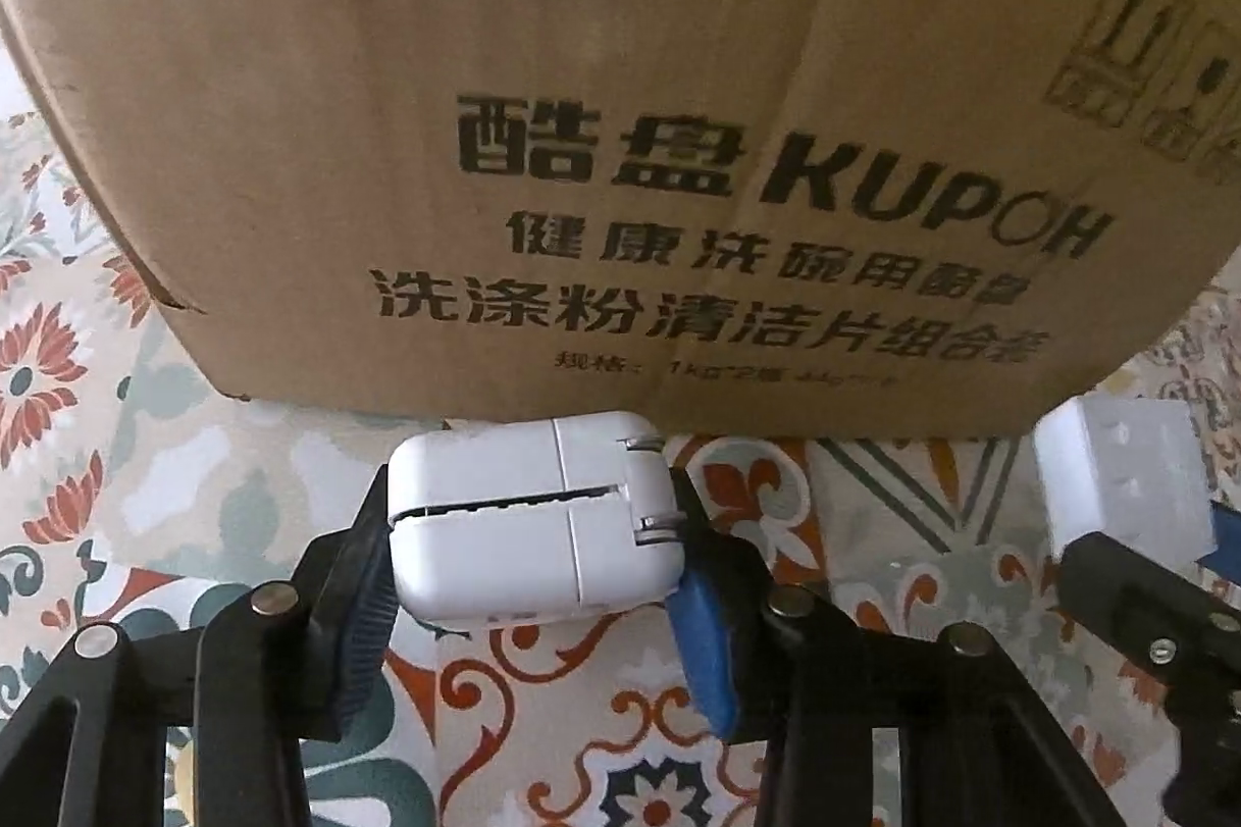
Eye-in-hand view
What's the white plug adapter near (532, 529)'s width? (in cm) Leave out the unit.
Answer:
4.3
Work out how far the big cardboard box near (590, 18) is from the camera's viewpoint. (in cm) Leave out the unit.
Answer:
5.9
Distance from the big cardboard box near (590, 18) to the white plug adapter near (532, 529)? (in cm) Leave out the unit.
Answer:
6.8
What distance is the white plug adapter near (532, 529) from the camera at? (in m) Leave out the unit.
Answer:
0.088
